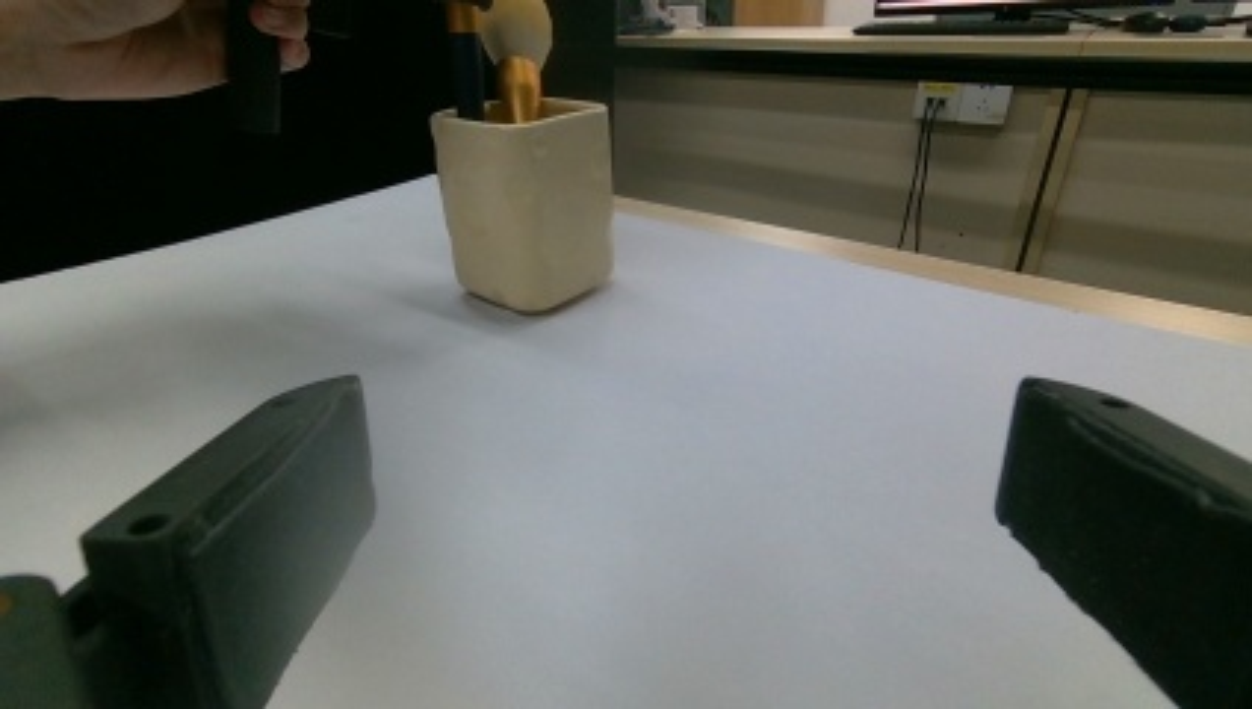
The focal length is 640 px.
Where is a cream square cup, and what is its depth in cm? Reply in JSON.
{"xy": [524, 172], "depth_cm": 33.2}
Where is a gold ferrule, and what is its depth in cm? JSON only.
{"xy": [518, 81], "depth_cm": 37.8}
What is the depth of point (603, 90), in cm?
136.8
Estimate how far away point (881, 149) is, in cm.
138.8
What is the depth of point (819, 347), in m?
0.33
